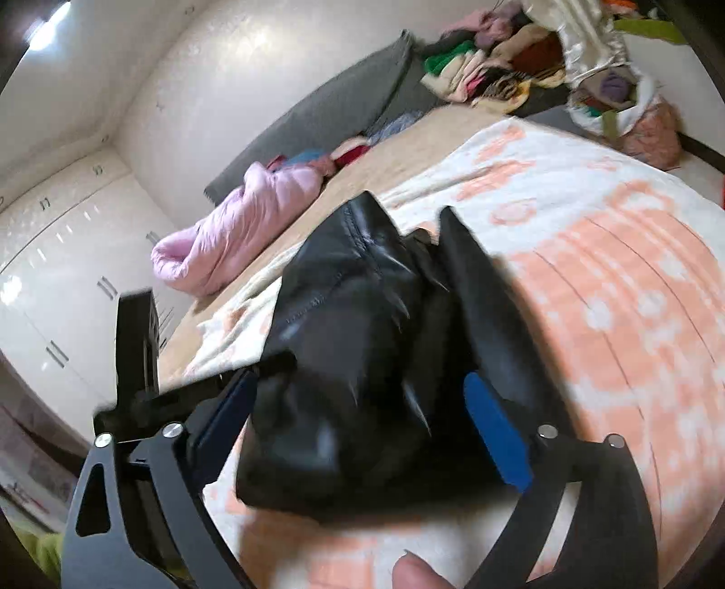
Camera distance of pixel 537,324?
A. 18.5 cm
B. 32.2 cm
A
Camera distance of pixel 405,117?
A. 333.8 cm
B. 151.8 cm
B
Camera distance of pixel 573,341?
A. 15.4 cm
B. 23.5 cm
A
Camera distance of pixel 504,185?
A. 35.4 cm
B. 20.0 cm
A
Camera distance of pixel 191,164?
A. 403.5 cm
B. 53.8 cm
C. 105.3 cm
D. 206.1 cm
D
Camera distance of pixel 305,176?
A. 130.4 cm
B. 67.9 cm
A
